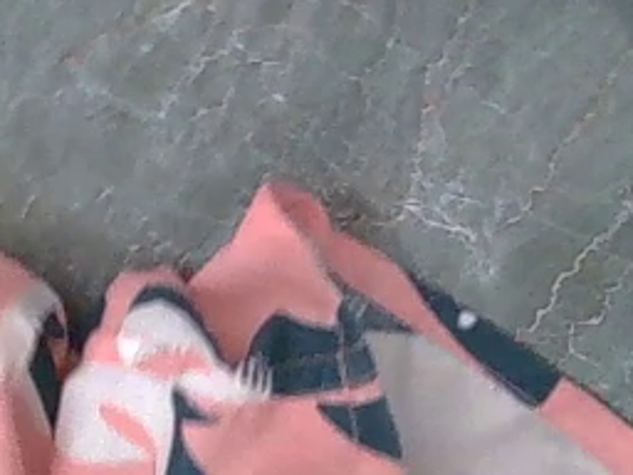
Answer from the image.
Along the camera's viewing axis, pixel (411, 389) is 22.9 cm out.
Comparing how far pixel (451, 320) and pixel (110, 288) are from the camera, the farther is pixel (110, 288).
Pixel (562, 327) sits 21.5 cm from the camera.
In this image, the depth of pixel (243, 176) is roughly 24.1 cm.
